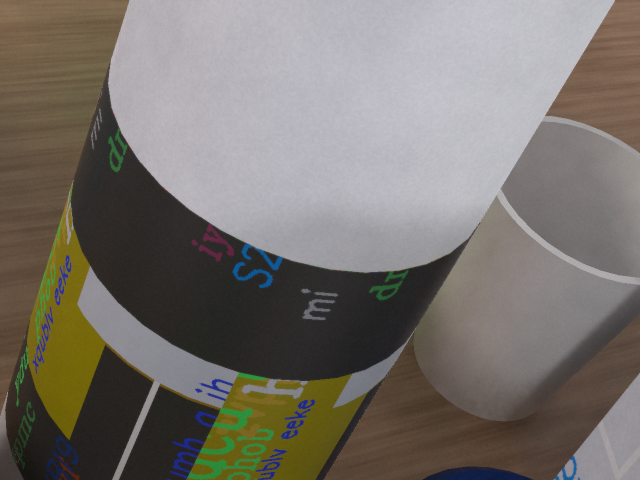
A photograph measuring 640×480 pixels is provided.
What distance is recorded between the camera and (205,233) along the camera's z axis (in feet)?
0.871

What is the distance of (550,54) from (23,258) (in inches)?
10.04

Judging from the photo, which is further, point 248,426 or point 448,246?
point 248,426

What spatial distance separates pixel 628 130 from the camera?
25.03 inches

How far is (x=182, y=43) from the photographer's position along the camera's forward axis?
24.9 centimetres

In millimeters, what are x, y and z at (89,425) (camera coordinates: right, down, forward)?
(-54, 43, 315)

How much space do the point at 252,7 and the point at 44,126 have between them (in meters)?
0.280

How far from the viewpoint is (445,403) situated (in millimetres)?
472

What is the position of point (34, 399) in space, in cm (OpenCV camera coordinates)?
(-7.0, 3.9, 33.1)

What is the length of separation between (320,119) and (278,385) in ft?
0.242

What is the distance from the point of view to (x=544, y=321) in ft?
1.404

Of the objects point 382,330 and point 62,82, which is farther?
point 62,82

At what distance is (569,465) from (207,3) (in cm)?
10.1

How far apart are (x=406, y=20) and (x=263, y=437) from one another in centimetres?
11.7

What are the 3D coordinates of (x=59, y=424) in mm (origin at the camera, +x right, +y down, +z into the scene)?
(-62, 44, 323)

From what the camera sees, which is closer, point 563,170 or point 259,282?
point 259,282

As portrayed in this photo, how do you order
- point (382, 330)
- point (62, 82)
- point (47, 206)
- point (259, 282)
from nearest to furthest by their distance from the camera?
point (259, 282), point (382, 330), point (47, 206), point (62, 82)

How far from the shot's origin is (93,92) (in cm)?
52.1

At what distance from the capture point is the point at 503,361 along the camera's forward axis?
0.448m

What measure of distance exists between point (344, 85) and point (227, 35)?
0.076ft

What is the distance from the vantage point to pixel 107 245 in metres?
0.286

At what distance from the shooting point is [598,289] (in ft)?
1.353

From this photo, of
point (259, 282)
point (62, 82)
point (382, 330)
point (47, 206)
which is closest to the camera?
point (259, 282)
